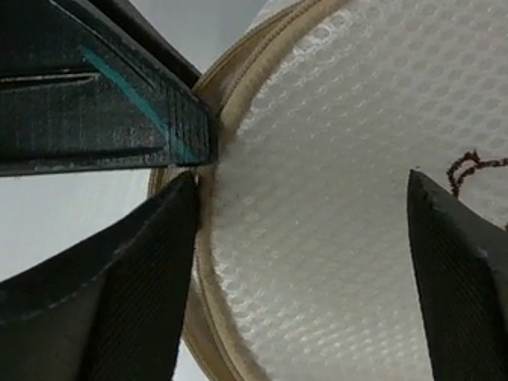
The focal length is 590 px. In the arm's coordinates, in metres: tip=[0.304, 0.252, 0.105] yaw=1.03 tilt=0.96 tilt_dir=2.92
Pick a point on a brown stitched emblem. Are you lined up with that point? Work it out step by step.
Brown stitched emblem: at (470, 164)
Spot straight below the gripper: (301, 188)
Error right in the picture ≈ 0.039 m
Error up in the picture ≈ 0.006 m
Picture right, in the arm's axes = (cos(yaw), sin(yaw)) = (cos(1.03), sin(1.03)) = (0.515, 0.857)
Picture up, in the arm's axes = (-sin(yaw), cos(yaw)) = (-0.857, 0.515)
Move = error right × picture right + error up × picture up = 0.039 × (0.515, 0.857) + 0.006 × (-0.857, 0.515) = (0.015, 0.037) m
Target = tip + move = (0.304, 0.252) + (0.015, 0.037) = (0.319, 0.289) m
Length of the move = √(0.015² + 0.037²) = 0.040 m
Lined up (within 0.02 m)? 0.040 ≥ 0.02, so no
